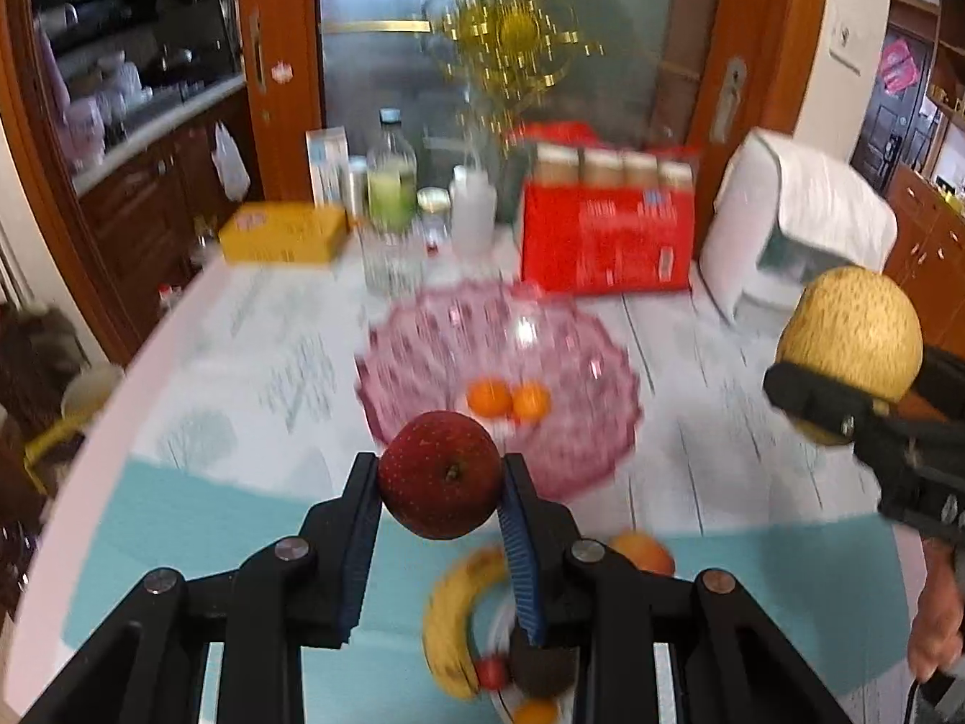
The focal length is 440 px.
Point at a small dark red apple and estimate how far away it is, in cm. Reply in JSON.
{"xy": [440, 483], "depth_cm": 10.1}
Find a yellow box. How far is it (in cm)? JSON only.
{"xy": [284, 233], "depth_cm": 60.8}
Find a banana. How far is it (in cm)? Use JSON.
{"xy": [446, 624], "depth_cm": 29.0}
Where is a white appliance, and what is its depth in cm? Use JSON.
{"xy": [795, 220], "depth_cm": 40.1}
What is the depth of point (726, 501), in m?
0.386
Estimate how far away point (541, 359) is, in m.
0.492
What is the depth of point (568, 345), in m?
0.481
